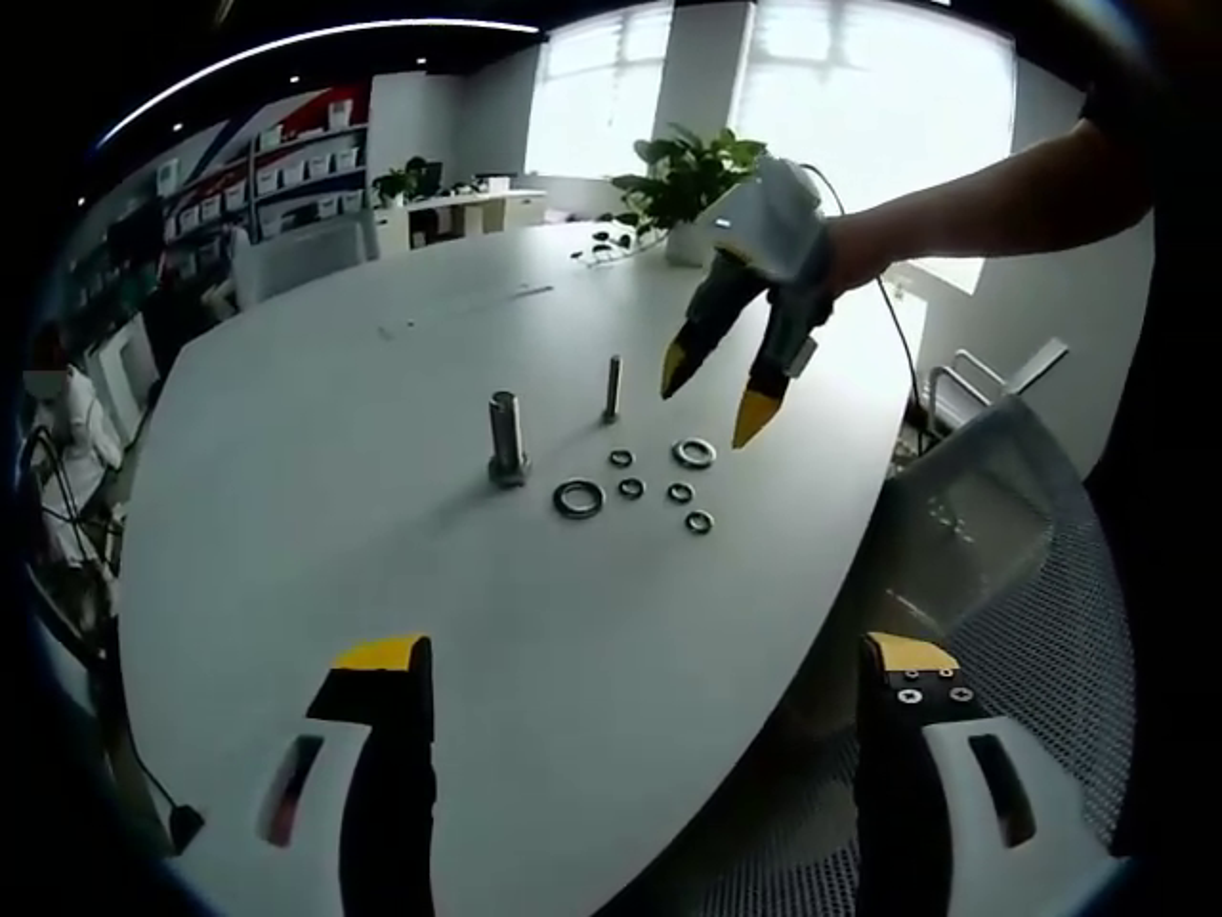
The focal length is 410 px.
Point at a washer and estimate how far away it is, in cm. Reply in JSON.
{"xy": [575, 486], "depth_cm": 28.7}
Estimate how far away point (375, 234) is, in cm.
79.0
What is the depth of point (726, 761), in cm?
15.5
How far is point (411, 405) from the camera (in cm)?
34.0
